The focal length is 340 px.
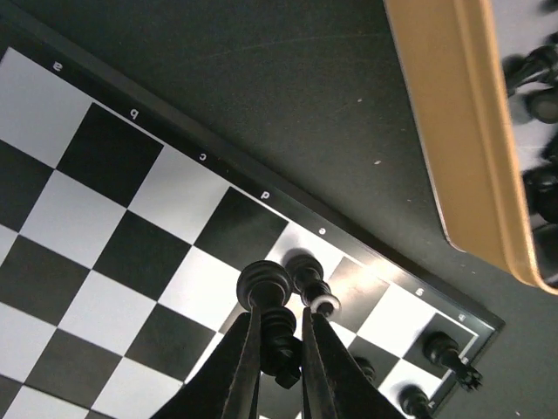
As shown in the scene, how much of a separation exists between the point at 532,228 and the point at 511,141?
10.1cm

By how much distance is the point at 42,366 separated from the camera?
15.3 cm

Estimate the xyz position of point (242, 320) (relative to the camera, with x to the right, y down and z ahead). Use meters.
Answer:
(-0.009, 0.027, 0.084)

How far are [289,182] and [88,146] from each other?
8.4 centimetres

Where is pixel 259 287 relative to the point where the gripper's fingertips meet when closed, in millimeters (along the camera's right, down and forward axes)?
(-7, -8, 17)

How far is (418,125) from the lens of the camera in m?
0.17

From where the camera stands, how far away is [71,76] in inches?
5.13

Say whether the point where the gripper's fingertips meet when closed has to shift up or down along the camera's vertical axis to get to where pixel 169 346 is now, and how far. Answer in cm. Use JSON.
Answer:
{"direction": "down", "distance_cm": 3.0}

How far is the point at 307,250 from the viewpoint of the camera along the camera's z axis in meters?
0.16

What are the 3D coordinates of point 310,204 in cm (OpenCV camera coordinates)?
(1.4, -0.3, 15.7)

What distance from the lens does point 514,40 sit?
16.7cm

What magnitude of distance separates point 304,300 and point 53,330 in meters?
0.11

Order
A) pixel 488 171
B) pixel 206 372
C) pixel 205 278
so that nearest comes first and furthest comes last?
pixel 206 372, pixel 488 171, pixel 205 278

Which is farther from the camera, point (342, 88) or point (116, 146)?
point (342, 88)

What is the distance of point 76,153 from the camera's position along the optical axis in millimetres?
136

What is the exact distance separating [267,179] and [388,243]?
79 millimetres

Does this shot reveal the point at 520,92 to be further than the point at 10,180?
Yes

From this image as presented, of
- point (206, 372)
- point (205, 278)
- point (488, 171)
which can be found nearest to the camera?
point (206, 372)

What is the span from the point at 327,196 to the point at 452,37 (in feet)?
0.28

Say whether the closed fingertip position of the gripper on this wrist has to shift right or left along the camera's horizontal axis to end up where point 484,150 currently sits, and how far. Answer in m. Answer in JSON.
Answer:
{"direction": "right", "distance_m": 0.078}

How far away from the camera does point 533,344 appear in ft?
0.71

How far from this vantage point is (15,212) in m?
0.14

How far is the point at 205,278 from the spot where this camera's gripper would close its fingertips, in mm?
70

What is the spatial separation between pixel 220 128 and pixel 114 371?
0.406ft

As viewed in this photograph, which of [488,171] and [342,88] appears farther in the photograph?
[342,88]

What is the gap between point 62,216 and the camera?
141mm

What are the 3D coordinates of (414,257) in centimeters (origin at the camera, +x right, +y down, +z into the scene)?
(7.4, 2.5, 18.9)
